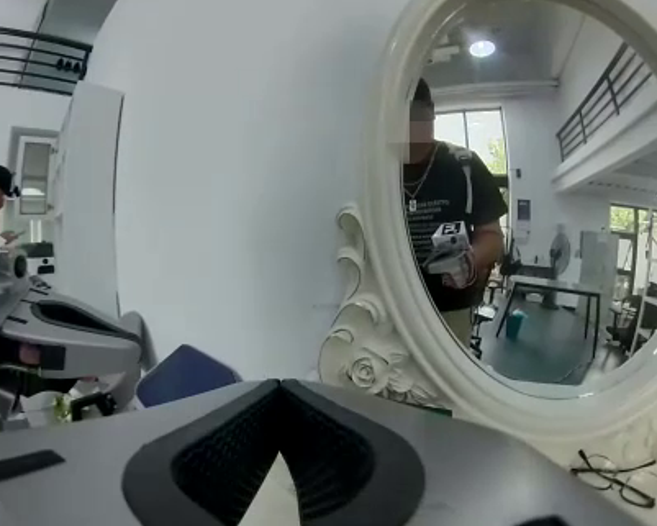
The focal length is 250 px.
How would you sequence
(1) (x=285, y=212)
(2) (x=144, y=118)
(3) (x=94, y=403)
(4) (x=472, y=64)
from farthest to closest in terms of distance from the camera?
1. (2) (x=144, y=118)
2. (3) (x=94, y=403)
3. (1) (x=285, y=212)
4. (4) (x=472, y=64)

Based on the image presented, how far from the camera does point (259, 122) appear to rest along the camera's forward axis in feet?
1.450

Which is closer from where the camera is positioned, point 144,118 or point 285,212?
point 285,212

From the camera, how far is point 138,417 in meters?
0.060

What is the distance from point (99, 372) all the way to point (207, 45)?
2.679 ft

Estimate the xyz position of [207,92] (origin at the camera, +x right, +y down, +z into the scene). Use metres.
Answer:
(-0.301, -0.448, 0.513)

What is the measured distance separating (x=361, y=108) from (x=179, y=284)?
63.7 cm

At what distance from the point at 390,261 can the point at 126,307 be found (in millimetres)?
1144

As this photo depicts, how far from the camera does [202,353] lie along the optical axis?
61.4 cm

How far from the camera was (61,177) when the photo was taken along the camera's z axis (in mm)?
679

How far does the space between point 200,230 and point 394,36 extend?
55.9 cm

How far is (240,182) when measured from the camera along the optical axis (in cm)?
48.2

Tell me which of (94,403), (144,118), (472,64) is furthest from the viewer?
(144,118)

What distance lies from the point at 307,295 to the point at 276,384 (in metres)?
0.333

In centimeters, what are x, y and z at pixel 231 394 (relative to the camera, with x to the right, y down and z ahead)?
(-3.8, 5.4, 8.9)

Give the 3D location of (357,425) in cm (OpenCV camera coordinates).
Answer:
(1.1, 5.1, 7.1)

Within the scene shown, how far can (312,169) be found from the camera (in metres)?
0.401

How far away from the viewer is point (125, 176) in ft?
2.642

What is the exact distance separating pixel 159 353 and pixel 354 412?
3.154 ft

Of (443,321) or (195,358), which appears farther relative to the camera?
(195,358)

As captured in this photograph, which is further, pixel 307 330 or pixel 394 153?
pixel 307 330

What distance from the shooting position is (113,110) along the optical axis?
0.807 metres

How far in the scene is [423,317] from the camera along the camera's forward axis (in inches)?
12.04
